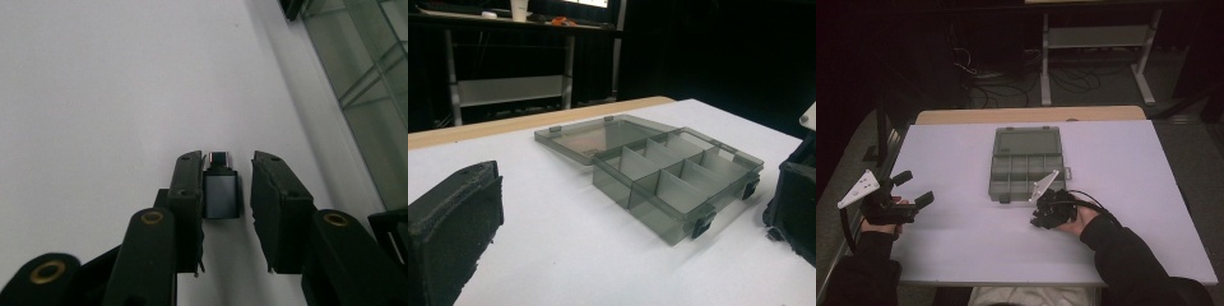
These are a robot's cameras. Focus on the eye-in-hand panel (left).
the white counter at (57, 96) camera depth:
12.4 cm.
the small dark adapter at (221, 193) vs the surface at (241, 171) nearer camera:
The small dark adapter at (221, 193).
lens-to-surface at (248, 277) distance:
10.4 cm.
camera-to-surface at (376, 42) distance:
8.8 cm.
